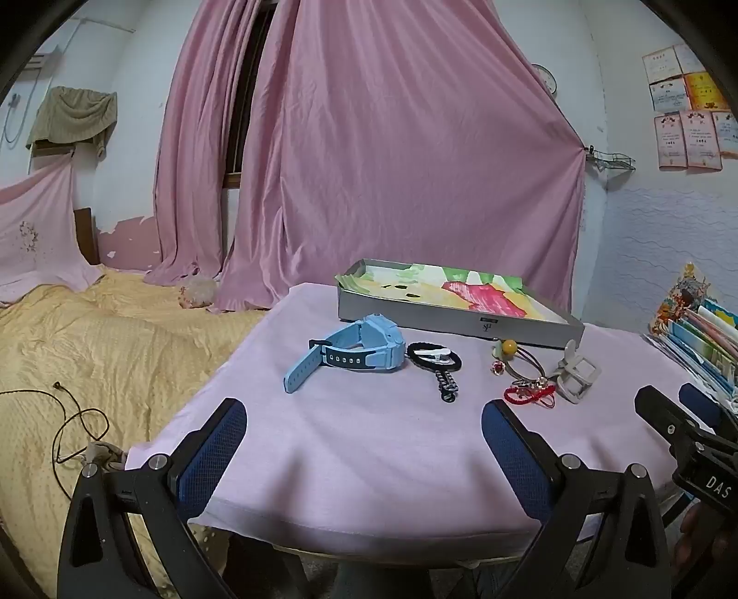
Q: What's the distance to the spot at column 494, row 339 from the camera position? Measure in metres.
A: Roughly 0.327 m.
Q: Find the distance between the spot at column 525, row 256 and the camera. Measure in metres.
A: About 1.067 m.
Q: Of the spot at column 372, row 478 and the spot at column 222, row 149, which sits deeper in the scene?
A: It would be the spot at column 222, row 149.
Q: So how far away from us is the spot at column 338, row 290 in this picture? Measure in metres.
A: The spot at column 338, row 290 sits about 0.330 m away.
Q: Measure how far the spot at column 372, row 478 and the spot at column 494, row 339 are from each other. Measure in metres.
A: About 0.251 m.
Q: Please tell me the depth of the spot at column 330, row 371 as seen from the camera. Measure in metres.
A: About 0.239 m.
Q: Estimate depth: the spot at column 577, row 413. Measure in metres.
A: 0.200 m from the camera.
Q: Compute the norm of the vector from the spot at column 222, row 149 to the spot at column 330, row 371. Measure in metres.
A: 1.412 m
